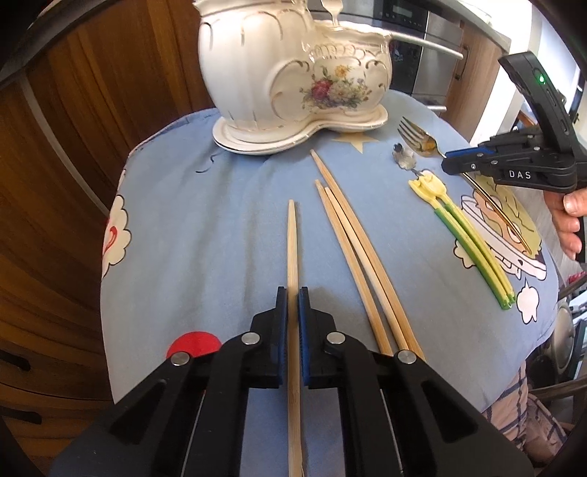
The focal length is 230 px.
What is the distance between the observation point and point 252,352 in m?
0.074

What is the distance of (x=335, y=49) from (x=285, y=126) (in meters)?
0.079

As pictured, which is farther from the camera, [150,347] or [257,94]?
[257,94]

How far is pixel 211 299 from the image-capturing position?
126 millimetres

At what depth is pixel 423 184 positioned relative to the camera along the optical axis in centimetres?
16.9

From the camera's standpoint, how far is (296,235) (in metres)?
0.151

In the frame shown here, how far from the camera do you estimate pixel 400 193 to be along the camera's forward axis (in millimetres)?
171

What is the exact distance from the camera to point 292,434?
8.5 cm

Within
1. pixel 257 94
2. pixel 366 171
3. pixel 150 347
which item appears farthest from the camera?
pixel 366 171

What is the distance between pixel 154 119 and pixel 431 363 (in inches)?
19.52

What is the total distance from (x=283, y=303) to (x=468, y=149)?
227 mm

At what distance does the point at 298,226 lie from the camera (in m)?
0.155

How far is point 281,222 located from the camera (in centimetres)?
15.6

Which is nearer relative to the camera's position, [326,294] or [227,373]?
[227,373]

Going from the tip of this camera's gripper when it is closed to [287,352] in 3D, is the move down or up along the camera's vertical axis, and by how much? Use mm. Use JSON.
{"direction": "down", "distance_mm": 24}

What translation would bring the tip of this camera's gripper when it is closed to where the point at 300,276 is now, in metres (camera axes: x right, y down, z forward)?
(0.006, -0.013, 0.005)

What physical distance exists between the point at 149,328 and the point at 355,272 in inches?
5.30

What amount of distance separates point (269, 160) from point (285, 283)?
111mm

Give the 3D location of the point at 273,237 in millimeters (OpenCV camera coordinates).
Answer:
(-11, -2, 149)

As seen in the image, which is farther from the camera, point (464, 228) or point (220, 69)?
point (464, 228)

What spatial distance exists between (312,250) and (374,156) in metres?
0.122

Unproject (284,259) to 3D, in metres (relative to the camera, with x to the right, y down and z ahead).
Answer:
(-0.004, 0.012, 0.141)

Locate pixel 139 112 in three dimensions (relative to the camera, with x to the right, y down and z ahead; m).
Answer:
(-0.270, -0.229, 0.289)

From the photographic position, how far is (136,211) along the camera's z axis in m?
0.163

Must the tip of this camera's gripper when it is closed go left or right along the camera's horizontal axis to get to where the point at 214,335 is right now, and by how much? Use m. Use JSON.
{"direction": "left", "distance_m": 0.043}

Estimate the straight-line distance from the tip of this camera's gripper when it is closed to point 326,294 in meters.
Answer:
0.021

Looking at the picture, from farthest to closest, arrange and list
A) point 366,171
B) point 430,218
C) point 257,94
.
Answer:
1. point 366,171
2. point 430,218
3. point 257,94
